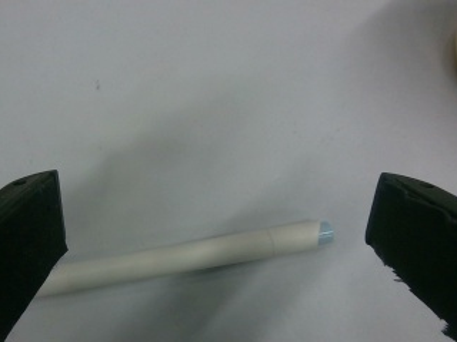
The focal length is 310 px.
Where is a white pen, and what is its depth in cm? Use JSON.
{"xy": [183, 255], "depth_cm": 14.0}
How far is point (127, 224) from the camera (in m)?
0.156
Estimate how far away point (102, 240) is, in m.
0.154
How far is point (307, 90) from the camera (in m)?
0.176
